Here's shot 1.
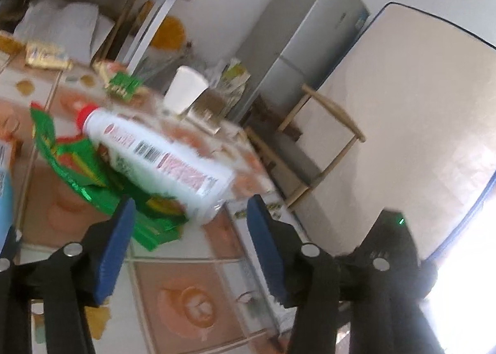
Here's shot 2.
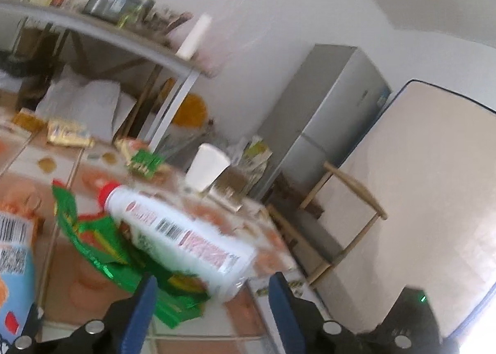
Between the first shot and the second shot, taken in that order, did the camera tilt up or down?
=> up
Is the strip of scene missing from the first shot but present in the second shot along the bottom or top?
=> top
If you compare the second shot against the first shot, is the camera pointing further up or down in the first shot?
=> down
